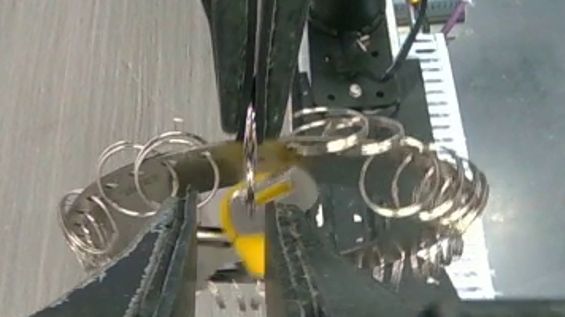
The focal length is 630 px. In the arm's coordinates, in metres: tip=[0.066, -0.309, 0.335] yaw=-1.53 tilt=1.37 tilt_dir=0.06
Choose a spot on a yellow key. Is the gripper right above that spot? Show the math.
Yellow key: pixel (246, 252)
Spot straight below the gripper: (237, 225)
Gap right in the picture ≈ 0.002 m
Gap up in the picture ≈ -0.005 m
Picture right, in the arm's axes = (cos(yaw), sin(yaw)) = (cos(-1.53), sin(-1.53)) = (0.041, -0.999)
Picture up, in the arm's axes = (-sin(yaw), cos(yaw)) = (0.999, 0.041)
Move = gap right × picture right + gap up × picture up = 0.002 × (0.041, -0.999) + (-0.005) × (0.999, 0.041) = (-0.005, -0.002) m
Goal = tip + move = (0.066, -0.309) + (-0.005, -0.002) = (0.061, -0.311) m
Length of the move = √((-0.005)² + (-0.002)²) = 0.005 m
Lined up (within 0.02 m)? 0.005 < 0.02, so yes
